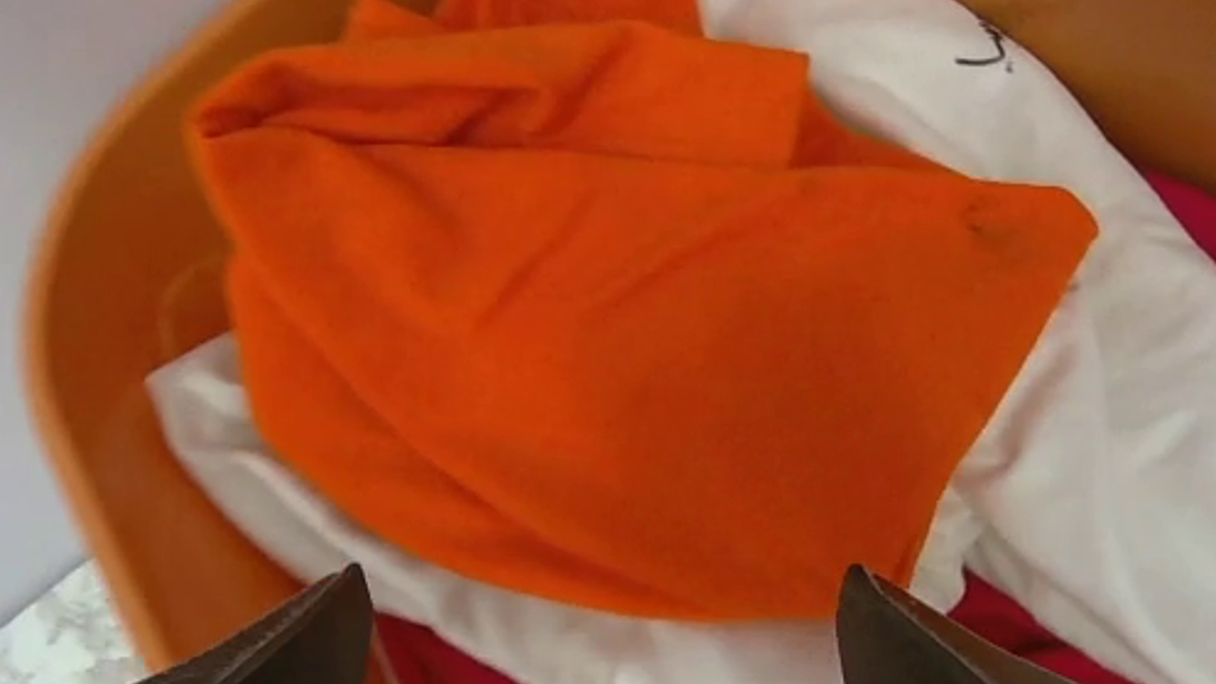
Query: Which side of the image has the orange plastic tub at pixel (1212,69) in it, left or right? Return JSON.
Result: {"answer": "right"}
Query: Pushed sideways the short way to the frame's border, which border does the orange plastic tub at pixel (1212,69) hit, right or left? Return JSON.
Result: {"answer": "right"}
